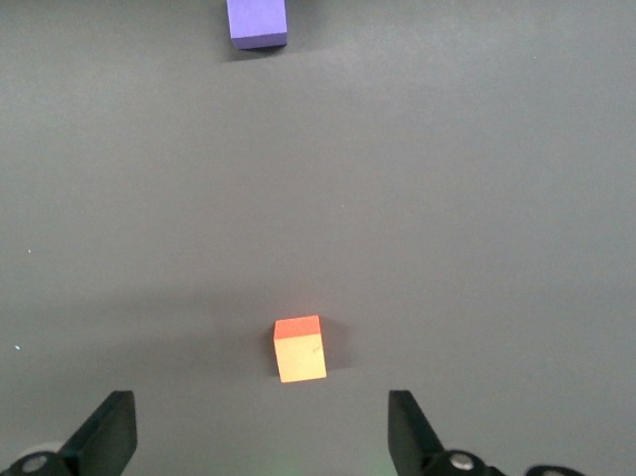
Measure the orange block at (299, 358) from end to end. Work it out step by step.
True size ≈ 8.2 cm
Edges: (294, 318), (303, 380)
Apparent size = √((303 − 294)² + (380 − 318)²) = 63 px
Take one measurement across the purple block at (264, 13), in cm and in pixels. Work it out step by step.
True size ≈ 6.2 cm
Edges: (228, 17), (285, 12)
Apparent size = √((285 − 228)² + (17 − 12)²) = 57 px
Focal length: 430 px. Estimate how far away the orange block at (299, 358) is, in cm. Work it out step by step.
Distance from the camera = focal length × true size / apparent size = 430 × 8.2 / 63 = 56.0 cm
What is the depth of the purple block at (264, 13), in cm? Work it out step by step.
Distance from the camera = focal length × true size / apparent size = 430 × 6.2 / 57 = 46.8 cm
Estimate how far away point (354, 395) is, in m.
0.630
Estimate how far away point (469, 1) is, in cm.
49.7
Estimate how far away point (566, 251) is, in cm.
56.7
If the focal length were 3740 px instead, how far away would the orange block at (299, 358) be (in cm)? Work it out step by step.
Distance from the camera = focal length × true size / apparent size = 3740 × 8.2 / 63 = 486.8 cm
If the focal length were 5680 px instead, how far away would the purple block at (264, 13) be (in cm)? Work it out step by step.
Distance from the camera = focal length × true size / apparent size = 5680 × 6.2 / 57 = 617.8 cm
